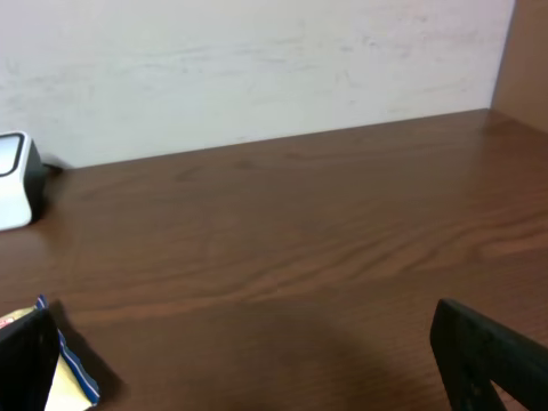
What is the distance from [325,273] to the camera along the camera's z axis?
1.131 ft

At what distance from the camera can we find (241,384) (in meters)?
0.254

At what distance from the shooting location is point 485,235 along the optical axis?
384 mm

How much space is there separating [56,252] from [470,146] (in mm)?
564

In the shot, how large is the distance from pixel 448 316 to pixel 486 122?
2.084 feet

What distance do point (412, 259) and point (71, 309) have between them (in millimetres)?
315

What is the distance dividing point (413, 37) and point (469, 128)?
0.168m

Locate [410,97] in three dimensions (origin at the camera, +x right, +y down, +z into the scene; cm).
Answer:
(22.6, -18.1, 64.3)

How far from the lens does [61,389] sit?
0.735 feet

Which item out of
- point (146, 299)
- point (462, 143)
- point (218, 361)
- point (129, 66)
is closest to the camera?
point (218, 361)

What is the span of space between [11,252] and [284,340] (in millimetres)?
323

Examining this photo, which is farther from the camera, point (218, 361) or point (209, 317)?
point (209, 317)

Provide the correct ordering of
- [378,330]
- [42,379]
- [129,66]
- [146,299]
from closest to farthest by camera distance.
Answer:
1. [42,379]
2. [378,330]
3. [146,299]
4. [129,66]

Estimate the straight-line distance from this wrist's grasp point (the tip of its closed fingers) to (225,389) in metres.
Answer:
0.183

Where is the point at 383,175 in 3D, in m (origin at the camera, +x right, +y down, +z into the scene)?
(0.140, -0.039, 0.497)

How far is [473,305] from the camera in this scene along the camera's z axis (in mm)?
309

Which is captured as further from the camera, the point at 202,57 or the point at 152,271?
the point at 202,57

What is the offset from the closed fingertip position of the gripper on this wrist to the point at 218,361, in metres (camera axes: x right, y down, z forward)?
(-0.031, 0.080, 0.175)

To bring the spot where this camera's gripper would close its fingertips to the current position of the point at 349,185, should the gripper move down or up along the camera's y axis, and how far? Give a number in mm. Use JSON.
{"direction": "up", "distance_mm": 60}

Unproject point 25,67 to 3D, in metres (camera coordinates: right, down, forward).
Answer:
(-0.347, -0.193, 0.482)

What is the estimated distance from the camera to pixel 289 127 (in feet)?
2.031

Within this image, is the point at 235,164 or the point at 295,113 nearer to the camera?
the point at 235,164

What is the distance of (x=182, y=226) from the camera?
41.7 cm

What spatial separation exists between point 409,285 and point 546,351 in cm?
26.8

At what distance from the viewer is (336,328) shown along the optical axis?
292mm

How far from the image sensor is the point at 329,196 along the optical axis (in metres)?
0.458

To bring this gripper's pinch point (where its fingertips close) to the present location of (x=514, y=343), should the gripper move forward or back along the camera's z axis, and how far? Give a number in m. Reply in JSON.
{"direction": "back", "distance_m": 0.021}
